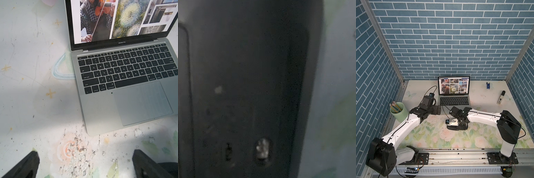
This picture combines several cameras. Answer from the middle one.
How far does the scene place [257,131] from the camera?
7.7cm

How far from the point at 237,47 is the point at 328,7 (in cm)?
5.0

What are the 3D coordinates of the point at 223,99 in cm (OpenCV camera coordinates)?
(-1.4, 0.3, 7.2)

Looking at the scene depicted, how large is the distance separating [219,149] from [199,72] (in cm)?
2.5

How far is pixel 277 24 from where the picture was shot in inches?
2.91

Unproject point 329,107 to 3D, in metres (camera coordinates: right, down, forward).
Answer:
(0.028, 0.009, 0.115)

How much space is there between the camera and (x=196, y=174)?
2.94 inches

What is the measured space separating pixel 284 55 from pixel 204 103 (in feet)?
0.094

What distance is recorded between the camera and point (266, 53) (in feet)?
0.243

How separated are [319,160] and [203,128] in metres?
0.071

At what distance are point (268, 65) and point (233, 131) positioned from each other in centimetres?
2.3

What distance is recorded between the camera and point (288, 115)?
0.262 feet

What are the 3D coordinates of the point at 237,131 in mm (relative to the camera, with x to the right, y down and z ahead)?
(-10, 13, 75)

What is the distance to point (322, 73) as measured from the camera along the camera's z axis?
0.110m

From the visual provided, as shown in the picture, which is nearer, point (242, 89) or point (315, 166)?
point (242, 89)

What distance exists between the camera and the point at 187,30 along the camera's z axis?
66 mm

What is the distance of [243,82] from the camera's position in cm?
7.3

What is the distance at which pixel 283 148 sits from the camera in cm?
8.2
